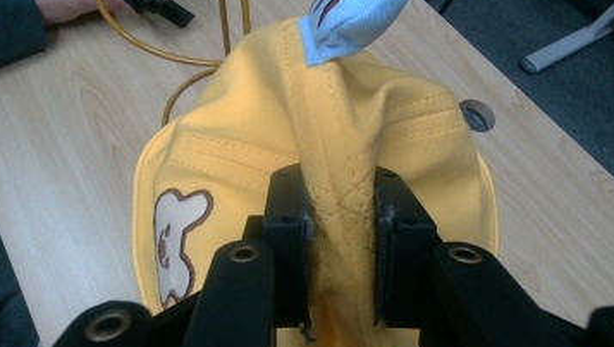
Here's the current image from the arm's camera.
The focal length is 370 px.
**Is the spot at pixel (x=466, y=35) out past 3000 millimetres from the camera? Reply YES or NO.**
NO

**Camera-to-spot at pixel (x=315, y=193) range? No need to be exact.**
Roughly 94 millimetres

**How far back from the lens is the spot at pixel (x=131, y=93)? No need to be exact.**
Roughly 426 millimetres

**Looking at this photo, what's the depth of the spot at pixel (x=301, y=304)? No need to be exact.**
Roughly 82 millimetres

**Estimate depth: the spot at pixel (x=370, y=74). No need to be exact.**
Roughly 131 millimetres

